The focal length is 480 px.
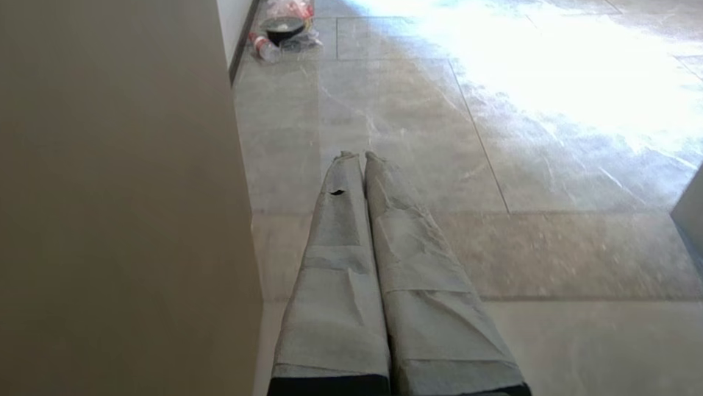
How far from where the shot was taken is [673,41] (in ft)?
6.301

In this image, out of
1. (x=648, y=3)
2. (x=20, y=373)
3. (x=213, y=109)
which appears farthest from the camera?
(x=648, y=3)

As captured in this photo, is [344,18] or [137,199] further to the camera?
[344,18]

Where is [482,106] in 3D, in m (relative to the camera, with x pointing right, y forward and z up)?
(0.407, 1.535, 0.287)

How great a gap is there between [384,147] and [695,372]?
831mm

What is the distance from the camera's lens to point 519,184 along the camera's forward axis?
1.247 m

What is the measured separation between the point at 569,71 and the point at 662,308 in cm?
100.9

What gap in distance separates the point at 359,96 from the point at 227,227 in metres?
1.005

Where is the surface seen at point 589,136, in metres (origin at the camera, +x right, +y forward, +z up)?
(0.675, 1.414, 0.175)

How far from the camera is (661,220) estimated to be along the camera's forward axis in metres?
1.159

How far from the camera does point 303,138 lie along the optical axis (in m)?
1.386

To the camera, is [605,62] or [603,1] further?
[603,1]

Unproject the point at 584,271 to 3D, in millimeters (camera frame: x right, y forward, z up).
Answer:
(485, 1037, -154)

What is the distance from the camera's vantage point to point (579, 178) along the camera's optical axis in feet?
4.175

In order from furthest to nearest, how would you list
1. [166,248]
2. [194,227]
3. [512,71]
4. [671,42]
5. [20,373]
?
1. [671,42]
2. [512,71]
3. [194,227]
4. [166,248]
5. [20,373]

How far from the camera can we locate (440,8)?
7.148ft

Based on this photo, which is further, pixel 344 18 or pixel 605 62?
pixel 344 18

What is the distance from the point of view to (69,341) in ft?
0.848

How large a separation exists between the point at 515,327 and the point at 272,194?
62.8 centimetres

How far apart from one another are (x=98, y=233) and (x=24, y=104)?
10.0 cm

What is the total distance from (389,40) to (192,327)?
64.63 inches

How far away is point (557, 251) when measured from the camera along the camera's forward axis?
1.078 metres

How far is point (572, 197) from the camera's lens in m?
1.216
